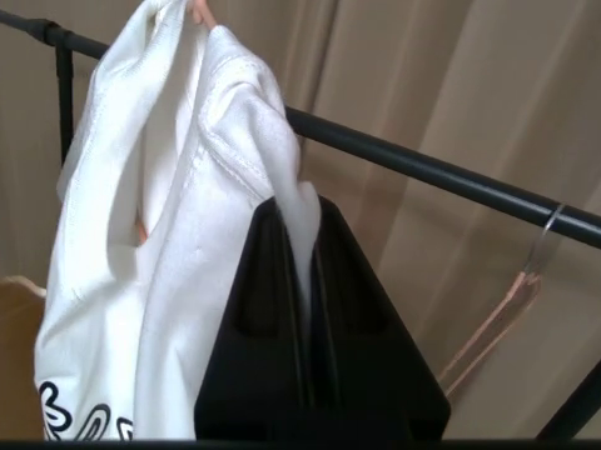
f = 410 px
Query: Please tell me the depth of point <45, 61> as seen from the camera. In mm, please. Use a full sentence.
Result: The depth of point <45, 61> is 978 mm.
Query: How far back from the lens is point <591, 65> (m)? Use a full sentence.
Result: Point <591, 65> is at a depth of 0.497 m.
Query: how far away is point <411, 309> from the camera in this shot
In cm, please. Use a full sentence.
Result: Looking through the camera, point <411, 309> is about 74.5 cm away.
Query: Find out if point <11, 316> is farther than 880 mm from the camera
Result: Yes.
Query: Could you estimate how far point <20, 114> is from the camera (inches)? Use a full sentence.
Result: Seen from the camera, point <20, 114> lies at a depth of 44.3 in.
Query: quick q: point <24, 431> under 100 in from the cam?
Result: Yes.
